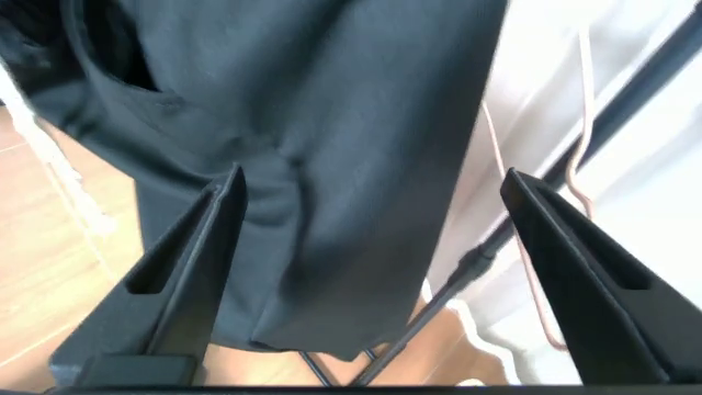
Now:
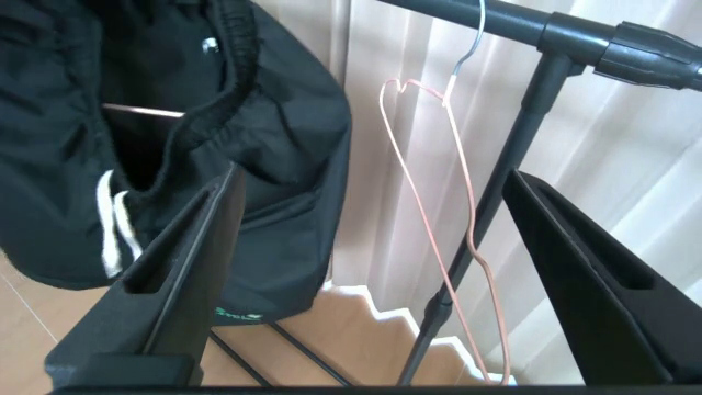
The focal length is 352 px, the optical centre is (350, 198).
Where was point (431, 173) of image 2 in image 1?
[484, 128]
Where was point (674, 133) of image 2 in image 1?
out of view
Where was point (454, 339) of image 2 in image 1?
[460, 305]
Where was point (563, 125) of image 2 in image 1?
[662, 94]
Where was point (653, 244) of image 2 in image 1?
out of view
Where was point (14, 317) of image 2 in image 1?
[44, 192]
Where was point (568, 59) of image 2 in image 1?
out of view
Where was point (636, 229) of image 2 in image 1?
out of view
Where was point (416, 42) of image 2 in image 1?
out of view
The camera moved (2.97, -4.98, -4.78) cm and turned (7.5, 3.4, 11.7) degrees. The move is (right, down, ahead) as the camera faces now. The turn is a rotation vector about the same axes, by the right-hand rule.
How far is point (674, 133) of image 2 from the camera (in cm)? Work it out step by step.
In image 1: out of view, so can't triangulate
Estimated depth ≈ 55.4 cm
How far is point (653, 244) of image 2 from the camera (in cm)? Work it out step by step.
In image 1: out of view, so can't triangulate
Estimated depth ≈ 67.1 cm
